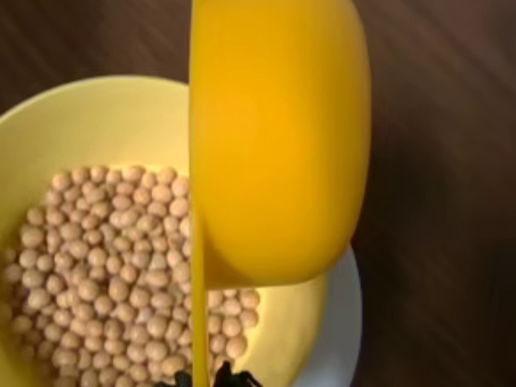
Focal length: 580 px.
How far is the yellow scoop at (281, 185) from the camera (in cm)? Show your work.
Physical size ≈ 3.1 cm
Edge pixels: (191, 185), (364, 185)
Apparent size = 364 - 191 = 173 px
Distance = focal length · physical size / apparent size = 580 · 3.1 / 173 = 10.4 cm
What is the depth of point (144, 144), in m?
0.204
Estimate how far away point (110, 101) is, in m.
0.189
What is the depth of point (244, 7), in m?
0.097
